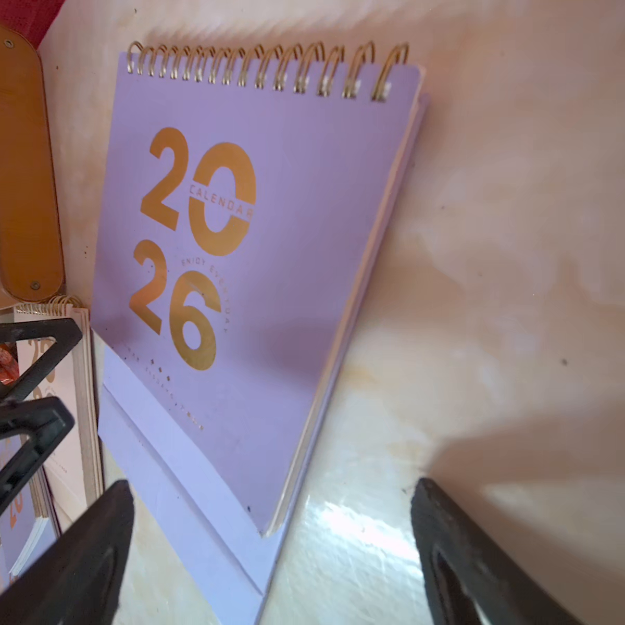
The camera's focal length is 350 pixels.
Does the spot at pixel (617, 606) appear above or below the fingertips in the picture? below
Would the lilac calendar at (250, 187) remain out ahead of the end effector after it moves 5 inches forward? nope
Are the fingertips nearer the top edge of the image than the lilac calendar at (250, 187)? nope
